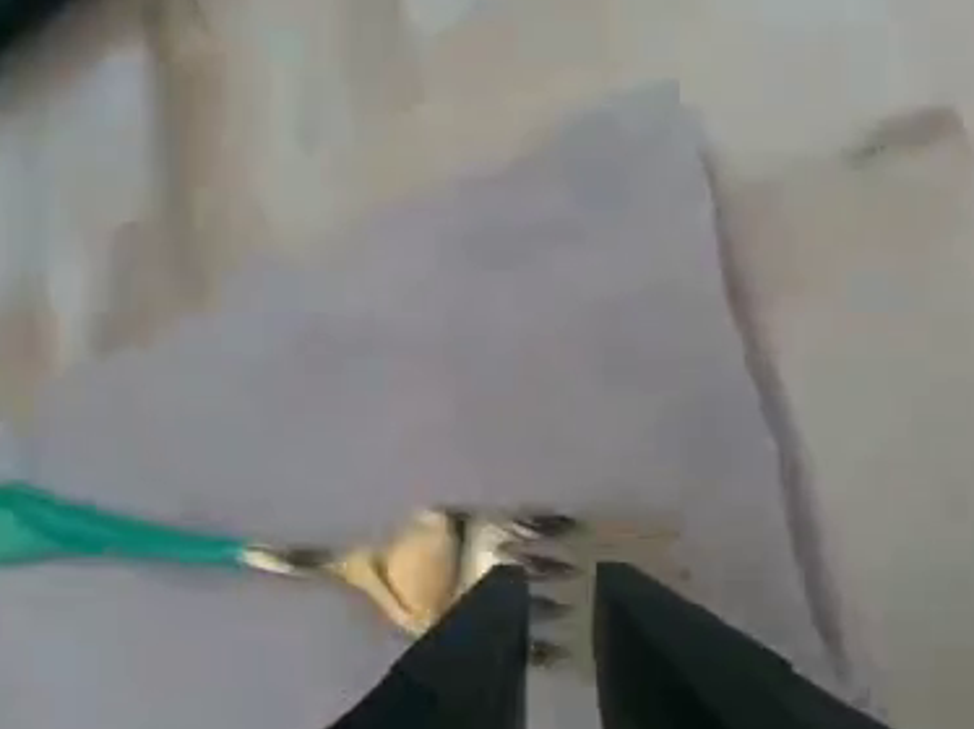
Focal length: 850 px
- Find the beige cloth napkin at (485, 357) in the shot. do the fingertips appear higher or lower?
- lower
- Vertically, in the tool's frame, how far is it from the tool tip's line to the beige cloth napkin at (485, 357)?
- 1.6 cm up
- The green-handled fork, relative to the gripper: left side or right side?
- left
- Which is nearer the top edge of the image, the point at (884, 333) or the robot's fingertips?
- the point at (884, 333)
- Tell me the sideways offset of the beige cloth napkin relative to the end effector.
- 0.9 cm to the left
